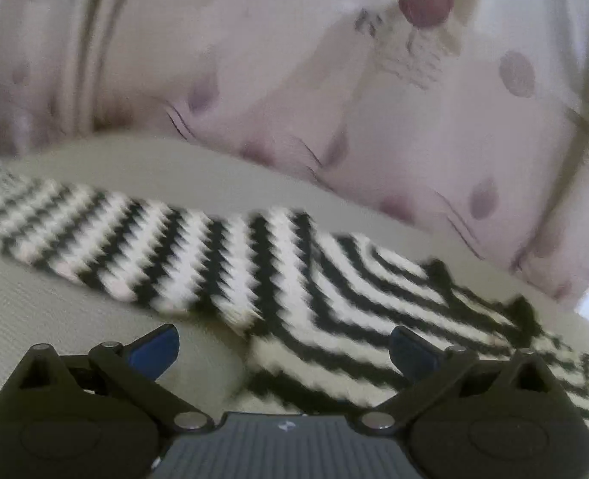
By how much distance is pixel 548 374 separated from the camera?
60mm

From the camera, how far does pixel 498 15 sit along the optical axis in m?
0.328

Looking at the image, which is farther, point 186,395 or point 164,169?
point 164,169

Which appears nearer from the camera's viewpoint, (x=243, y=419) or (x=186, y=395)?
(x=243, y=419)

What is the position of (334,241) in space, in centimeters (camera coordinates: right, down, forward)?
(4.2, 0.2, 33.3)

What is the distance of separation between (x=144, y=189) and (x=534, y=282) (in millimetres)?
701

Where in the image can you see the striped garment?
[246,266]

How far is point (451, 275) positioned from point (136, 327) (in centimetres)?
36.1

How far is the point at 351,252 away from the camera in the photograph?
32.8 centimetres

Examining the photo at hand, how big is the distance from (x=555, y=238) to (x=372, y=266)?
1.440 feet

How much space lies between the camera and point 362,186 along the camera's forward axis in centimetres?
49.8

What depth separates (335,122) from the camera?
0.464m

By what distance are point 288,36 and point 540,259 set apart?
23.98 inches

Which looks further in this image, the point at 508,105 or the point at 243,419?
the point at 508,105

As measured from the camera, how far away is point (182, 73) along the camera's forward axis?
1.517ft

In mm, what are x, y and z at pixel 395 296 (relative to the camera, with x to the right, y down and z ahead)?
(96, 53, 287)

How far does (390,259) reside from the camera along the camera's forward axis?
0.355 m

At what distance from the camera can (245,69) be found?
460 millimetres
